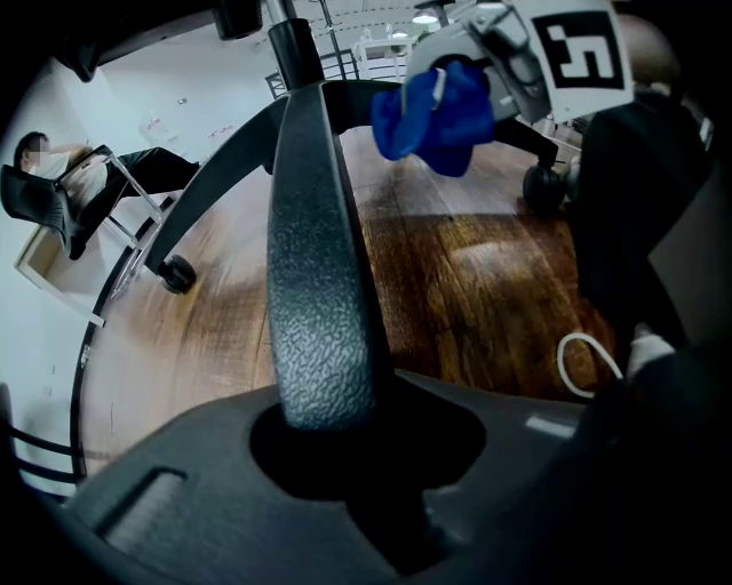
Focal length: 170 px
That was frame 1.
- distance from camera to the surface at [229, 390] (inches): 5
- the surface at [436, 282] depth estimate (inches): 6
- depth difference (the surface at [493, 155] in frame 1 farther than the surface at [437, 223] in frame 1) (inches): 4
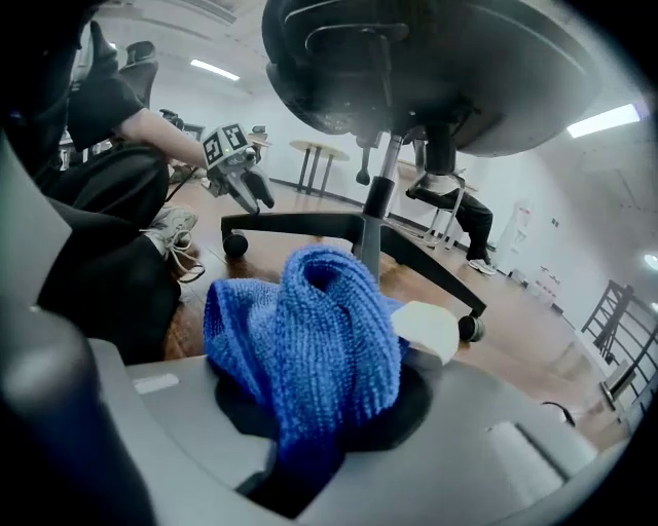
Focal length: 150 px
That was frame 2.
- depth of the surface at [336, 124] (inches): 12
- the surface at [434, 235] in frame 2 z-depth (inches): 87
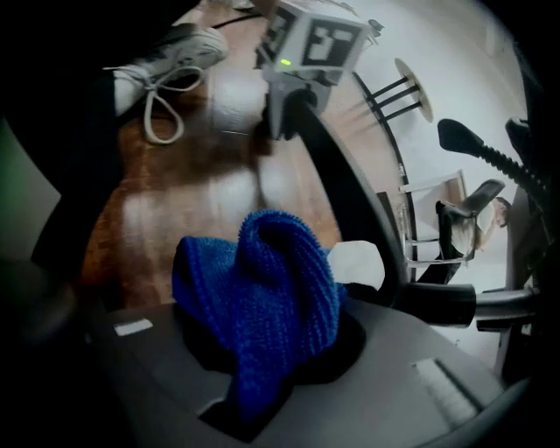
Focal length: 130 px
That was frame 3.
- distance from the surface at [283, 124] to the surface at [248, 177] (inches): 4
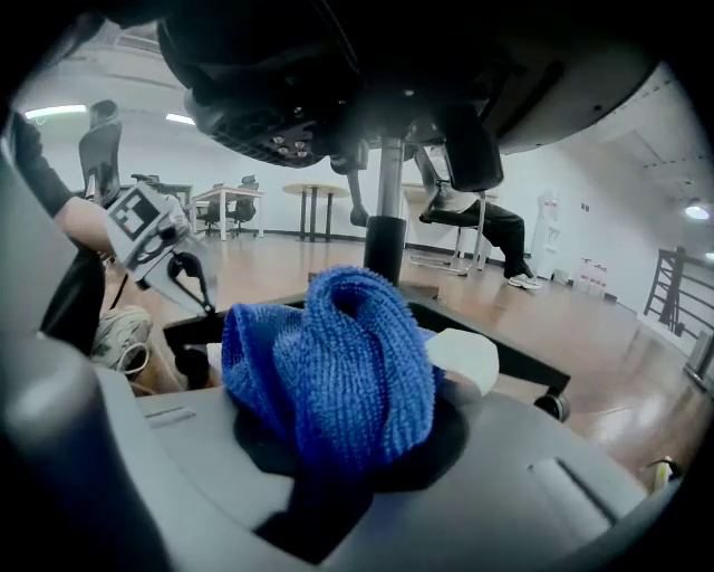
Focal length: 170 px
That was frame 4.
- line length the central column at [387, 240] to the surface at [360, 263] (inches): 43
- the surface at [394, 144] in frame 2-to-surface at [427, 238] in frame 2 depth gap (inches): 51
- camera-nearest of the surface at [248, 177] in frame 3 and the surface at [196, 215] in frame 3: surface at [196, 215] in frame 3
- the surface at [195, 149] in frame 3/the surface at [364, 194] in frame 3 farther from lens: surface at [195, 149] in frame 3
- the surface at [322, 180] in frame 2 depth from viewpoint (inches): 105
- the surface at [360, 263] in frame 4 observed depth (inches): 50
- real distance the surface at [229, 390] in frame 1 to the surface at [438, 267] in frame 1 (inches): 10
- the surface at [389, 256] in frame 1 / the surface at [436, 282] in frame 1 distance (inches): 2
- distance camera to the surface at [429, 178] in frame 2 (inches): 43
